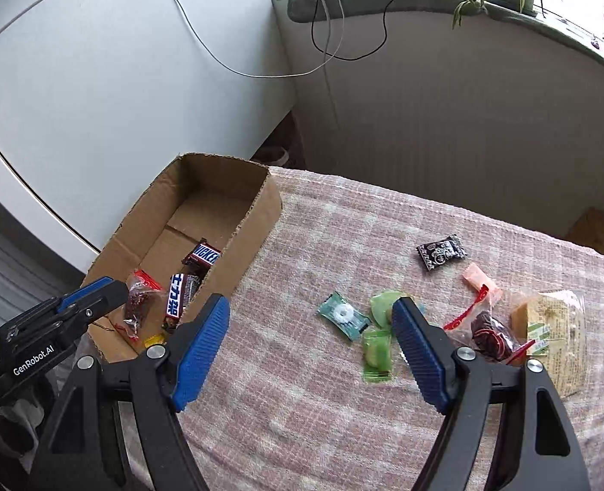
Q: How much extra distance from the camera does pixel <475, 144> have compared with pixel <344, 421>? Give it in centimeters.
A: 32.7 centimeters
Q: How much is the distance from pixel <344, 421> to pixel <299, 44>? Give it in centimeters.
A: 71.4 centimeters
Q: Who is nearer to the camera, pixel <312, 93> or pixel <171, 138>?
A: pixel <171, 138>
